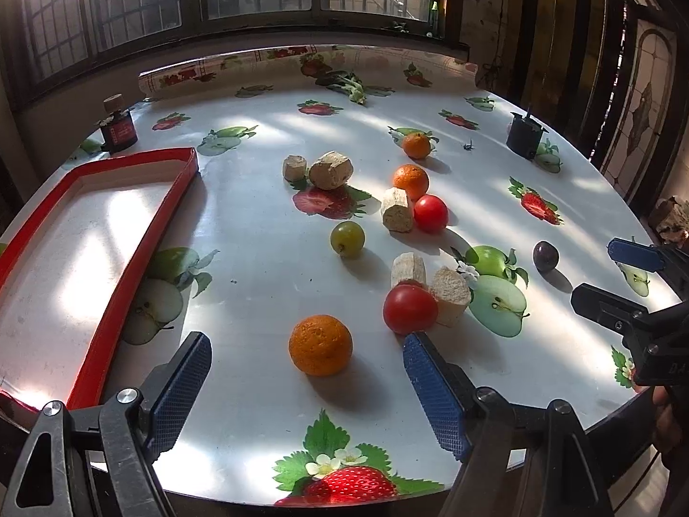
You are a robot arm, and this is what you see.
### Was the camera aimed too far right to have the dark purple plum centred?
No

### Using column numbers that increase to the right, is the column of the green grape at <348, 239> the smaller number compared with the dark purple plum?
Yes

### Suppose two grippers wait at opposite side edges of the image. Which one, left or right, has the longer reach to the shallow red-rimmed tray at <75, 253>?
Right

